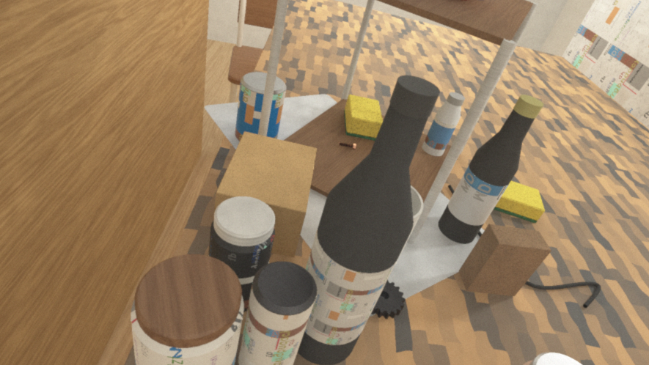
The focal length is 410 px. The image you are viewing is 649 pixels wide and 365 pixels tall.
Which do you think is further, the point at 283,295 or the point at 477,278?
the point at 477,278

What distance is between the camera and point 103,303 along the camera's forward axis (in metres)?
1.160

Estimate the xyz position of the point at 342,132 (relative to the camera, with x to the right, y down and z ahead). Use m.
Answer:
(0.035, -0.098, 0.801)

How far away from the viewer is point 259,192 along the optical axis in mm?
493

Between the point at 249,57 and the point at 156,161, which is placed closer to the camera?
the point at 156,161

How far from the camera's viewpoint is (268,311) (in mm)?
314

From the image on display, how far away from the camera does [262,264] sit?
1.353ft

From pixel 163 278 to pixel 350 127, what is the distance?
1.741 feet

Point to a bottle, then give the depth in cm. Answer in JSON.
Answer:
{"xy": [488, 174], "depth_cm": 55.5}

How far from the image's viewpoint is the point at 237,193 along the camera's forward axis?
0.483m

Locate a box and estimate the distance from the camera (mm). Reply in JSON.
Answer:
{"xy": [503, 260], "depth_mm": 517}

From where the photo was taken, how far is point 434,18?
452 mm

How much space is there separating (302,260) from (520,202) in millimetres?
407

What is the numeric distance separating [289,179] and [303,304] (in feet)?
0.751

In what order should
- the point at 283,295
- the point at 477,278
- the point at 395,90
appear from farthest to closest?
the point at 477,278, the point at 283,295, the point at 395,90

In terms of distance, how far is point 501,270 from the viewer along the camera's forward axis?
528 millimetres

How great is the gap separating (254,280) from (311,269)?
6.1 centimetres

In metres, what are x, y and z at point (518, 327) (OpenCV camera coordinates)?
(0.248, 0.186, 0.525)

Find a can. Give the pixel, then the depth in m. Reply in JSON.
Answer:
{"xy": [254, 104], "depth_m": 0.651}

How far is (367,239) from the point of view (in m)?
0.315
